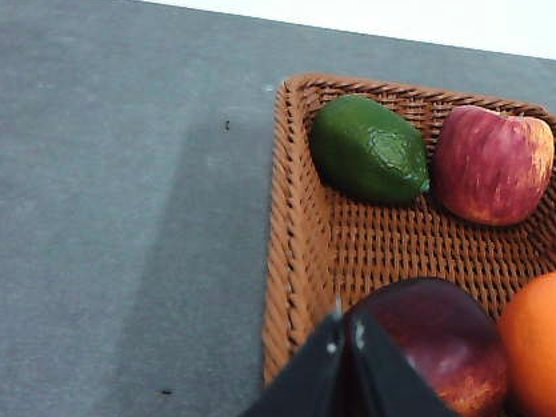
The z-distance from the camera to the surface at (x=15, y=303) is 29.5 cm.
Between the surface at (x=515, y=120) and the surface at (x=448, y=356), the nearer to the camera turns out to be the surface at (x=448, y=356).
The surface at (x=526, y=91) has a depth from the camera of 62.1 cm.
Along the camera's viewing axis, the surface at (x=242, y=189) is 39.6 cm out.
